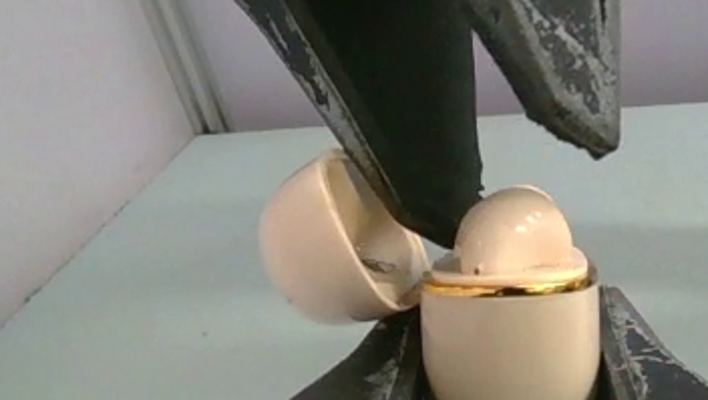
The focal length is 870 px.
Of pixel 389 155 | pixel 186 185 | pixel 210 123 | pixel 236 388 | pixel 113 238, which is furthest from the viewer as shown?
pixel 210 123

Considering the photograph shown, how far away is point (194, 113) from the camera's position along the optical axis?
0.969 meters

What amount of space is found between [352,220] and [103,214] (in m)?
0.766

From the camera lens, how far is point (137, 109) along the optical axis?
0.895m

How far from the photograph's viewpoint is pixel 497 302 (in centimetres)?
9.8

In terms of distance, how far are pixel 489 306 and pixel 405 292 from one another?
0.056 feet

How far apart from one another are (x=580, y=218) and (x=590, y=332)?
541mm

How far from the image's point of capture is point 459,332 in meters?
0.101

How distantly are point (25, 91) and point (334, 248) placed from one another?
0.725 metres

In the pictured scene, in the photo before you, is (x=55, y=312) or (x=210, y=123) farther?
(x=210, y=123)

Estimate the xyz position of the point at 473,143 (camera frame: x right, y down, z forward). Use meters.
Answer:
(0.019, -0.009, 0.137)

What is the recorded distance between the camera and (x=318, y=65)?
12.4cm

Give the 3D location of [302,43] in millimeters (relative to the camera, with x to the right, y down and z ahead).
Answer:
(-7, -22, 125)

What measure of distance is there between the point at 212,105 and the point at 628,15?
1.494 feet

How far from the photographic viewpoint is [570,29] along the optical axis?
0.110 meters

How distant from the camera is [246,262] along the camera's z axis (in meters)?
0.702

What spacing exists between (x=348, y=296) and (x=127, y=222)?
73.5 centimetres

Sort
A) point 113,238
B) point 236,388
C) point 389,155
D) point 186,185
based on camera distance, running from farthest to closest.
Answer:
point 186,185 > point 113,238 > point 236,388 > point 389,155

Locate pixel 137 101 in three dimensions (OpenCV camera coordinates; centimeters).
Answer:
(-20.3, -9.5, 89.6)

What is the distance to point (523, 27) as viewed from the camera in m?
0.104

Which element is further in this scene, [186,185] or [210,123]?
[210,123]

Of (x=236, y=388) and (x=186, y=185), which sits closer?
(x=236, y=388)

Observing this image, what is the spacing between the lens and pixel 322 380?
10.4 centimetres
